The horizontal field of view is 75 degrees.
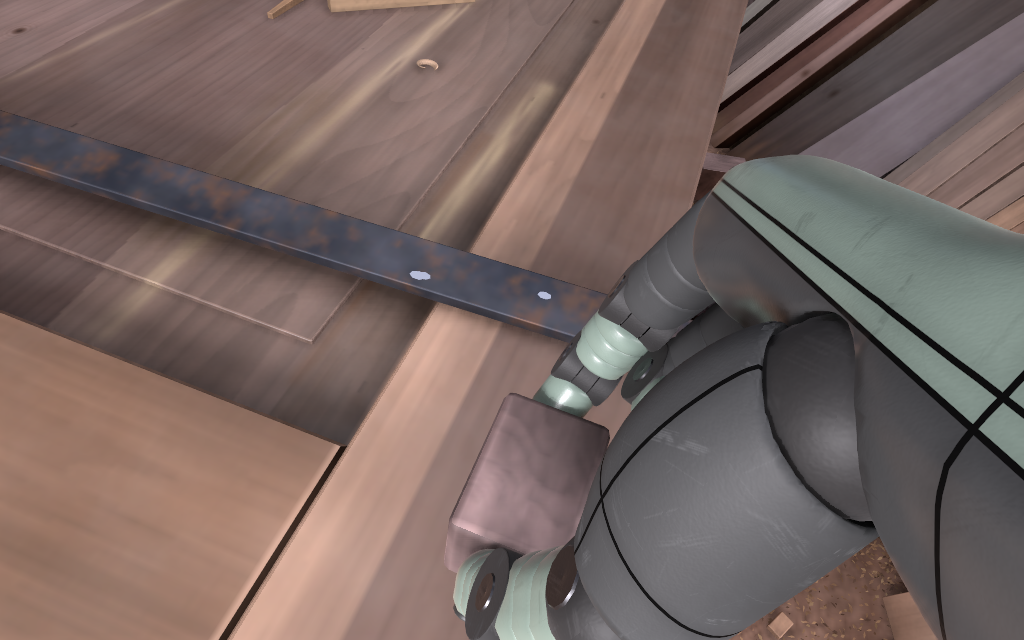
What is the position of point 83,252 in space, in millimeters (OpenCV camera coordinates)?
(-225, -35, 348)

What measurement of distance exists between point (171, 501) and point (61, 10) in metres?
0.453

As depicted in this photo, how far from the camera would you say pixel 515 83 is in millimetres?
527

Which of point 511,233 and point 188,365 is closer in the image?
point 188,365

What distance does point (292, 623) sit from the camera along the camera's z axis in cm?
23.3

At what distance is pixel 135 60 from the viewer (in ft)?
1.563

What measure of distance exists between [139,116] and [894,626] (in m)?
1.127

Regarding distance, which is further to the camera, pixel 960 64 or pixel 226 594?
pixel 960 64

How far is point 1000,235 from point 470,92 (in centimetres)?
46.2

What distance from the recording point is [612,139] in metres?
0.468

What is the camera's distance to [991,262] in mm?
74

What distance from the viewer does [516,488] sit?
190 mm

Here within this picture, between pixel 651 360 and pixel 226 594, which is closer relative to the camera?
pixel 651 360

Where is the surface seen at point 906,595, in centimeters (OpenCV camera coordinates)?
(57.8, 40.3, 97.1)

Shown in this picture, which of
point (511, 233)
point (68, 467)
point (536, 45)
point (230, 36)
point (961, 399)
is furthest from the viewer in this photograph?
point (536, 45)

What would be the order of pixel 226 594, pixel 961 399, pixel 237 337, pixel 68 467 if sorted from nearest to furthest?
pixel 961 399 < pixel 226 594 < pixel 68 467 < pixel 237 337

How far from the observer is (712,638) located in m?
0.103

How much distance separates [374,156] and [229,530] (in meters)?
0.262

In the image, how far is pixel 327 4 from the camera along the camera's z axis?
571mm

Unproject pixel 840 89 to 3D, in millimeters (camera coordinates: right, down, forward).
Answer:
(768, -539, 1550)

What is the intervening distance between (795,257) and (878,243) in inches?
0.55

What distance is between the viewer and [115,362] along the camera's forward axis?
295mm

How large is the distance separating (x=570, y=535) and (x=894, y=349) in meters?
0.123
